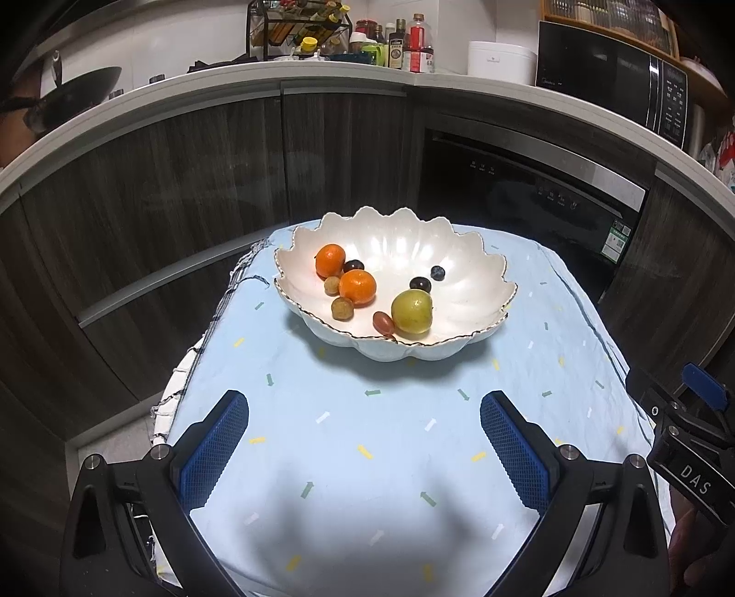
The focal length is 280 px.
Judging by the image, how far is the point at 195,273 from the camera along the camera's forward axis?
546mm

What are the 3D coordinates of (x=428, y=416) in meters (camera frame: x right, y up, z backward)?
(0.061, -0.096, -0.242)

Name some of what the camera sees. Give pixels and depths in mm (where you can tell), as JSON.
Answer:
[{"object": "white scalloped bowl", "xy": [464, 275], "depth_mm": 375}, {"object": "light blue cloth-covered table", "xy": [367, 436], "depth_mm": 227}, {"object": "spice rack", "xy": [293, 28]}, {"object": "dishwasher", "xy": [528, 193], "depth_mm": 513}, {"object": "microwave", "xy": [611, 77]}, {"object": "green apple", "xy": [412, 311], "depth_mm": 284}]

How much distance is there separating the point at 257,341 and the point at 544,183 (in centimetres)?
61.9

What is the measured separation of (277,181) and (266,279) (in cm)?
30.2

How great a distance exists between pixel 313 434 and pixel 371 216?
32.7cm

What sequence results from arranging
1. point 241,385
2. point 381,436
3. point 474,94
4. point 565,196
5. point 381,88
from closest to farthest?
point 381,436
point 241,385
point 565,196
point 474,94
point 381,88

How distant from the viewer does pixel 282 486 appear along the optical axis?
18.8 centimetres

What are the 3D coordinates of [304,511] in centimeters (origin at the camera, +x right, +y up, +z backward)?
(-4.4, -15.2, -17.3)

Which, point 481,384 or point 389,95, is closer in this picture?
point 481,384

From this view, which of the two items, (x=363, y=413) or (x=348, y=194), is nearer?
(x=363, y=413)

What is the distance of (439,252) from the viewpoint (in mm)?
406

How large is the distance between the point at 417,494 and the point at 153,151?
63.0 centimetres

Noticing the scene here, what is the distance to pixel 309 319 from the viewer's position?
0.789 feet

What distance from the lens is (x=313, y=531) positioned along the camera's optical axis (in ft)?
0.53

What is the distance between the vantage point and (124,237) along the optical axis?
1.292ft

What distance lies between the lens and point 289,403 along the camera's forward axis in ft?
0.81

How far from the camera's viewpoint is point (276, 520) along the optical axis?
0.542 feet
